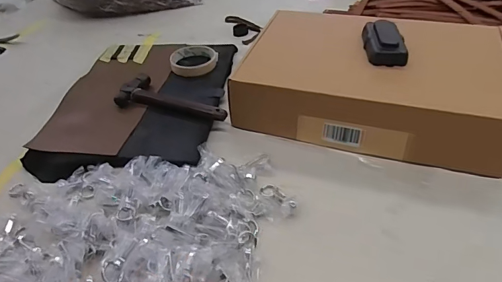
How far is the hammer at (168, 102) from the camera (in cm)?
63.9
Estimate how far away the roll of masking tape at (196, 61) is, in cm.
74.2
